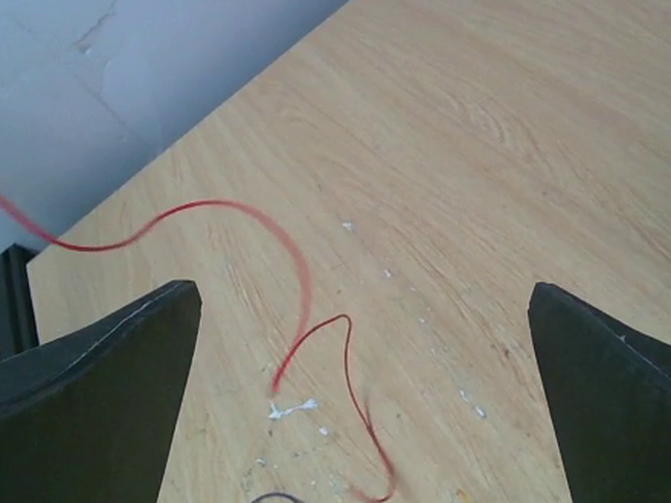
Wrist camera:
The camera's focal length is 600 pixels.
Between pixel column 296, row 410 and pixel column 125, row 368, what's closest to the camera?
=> Pixel column 125, row 368.
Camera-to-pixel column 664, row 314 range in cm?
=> 35cm.
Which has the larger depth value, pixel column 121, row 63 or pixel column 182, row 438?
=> Pixel column 121, row 63.
